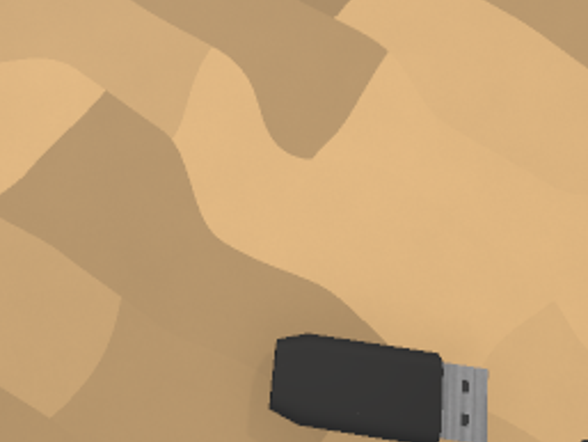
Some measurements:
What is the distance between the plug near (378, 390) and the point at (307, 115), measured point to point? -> 61 millimeters
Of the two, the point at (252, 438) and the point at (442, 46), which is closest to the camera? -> the point at (252, 438)
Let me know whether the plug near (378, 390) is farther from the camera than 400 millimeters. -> no
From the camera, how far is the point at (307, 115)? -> 177 millimeters
